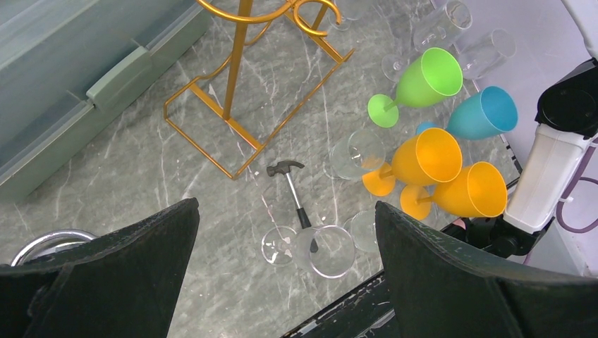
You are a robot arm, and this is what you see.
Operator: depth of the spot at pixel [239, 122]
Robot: 53.1 centimetres
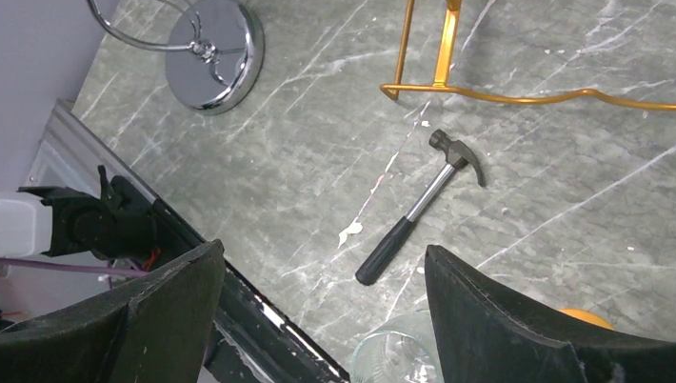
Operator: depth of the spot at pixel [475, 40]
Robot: 39.2 centimetres
